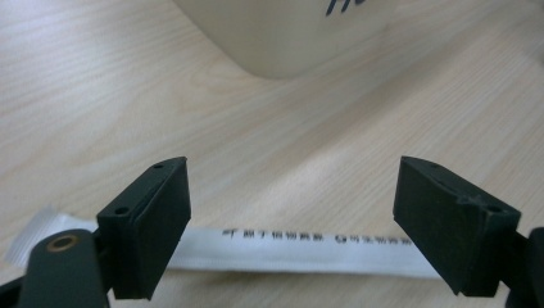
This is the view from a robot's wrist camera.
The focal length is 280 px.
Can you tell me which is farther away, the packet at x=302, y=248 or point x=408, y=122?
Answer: That would be point x=408, y=122.
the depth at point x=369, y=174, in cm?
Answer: It's 15.0 cm away.
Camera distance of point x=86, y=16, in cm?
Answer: 19.3 cm from the camera.
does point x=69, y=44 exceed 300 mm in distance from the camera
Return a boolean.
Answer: false
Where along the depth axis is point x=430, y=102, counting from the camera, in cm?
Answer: Looks like 18.5 cm.
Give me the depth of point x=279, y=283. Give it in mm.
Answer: 117 mm, roughly.
